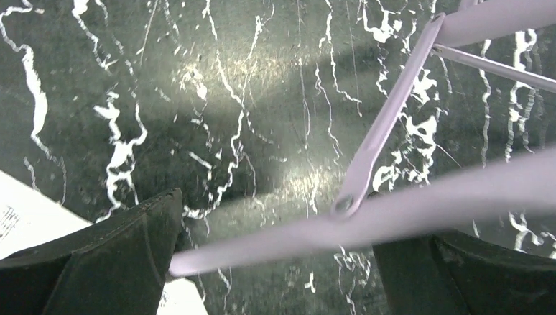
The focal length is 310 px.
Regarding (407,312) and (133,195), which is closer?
(407,312)

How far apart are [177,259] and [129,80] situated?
0.387 feet

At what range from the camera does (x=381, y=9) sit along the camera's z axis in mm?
221

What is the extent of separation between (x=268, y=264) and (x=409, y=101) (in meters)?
0.163

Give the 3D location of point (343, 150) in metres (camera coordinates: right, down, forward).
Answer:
(0.048, -0.005, 0.230)

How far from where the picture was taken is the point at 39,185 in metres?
0.184

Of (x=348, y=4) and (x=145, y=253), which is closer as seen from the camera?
(x=145, y=253)

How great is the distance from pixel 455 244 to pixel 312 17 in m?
0.175

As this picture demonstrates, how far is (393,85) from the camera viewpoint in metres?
0.232

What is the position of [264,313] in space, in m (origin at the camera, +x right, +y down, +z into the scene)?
(-0.010, 0.119, 0.234)

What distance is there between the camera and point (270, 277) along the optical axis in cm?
23.0

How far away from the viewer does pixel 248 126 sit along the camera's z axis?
21.0 cm

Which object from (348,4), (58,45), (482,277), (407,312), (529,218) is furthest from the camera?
(529,218)

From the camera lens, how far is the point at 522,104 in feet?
0.871

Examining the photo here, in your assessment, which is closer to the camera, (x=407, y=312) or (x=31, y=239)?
(x=407, y=312)

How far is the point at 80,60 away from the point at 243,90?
0.097 m

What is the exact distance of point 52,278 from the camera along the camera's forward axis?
6.4 centimetres

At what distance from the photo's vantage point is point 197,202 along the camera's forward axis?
20.9 centimetres

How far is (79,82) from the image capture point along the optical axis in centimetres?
18.1

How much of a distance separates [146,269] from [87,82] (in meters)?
0.129

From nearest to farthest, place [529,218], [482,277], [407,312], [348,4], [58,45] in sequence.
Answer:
[482,277]
[407,312]
[58,45]
[348,4]
[529,218]

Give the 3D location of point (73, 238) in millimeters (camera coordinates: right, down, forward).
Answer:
(-58, 23, 87)

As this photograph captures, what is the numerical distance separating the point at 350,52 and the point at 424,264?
0.167 m
